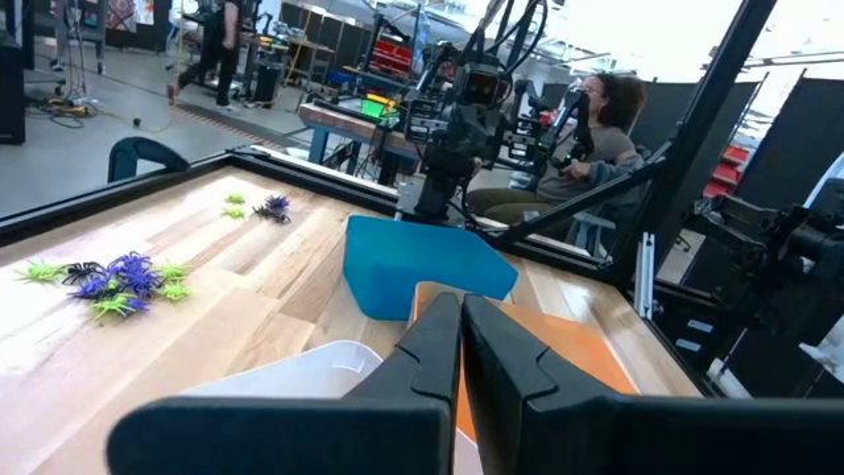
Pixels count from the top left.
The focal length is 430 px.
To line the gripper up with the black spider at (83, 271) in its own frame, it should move 311 mm to the left and 96 mm down.
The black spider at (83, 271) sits 405 mm from the gripper's fingertips.
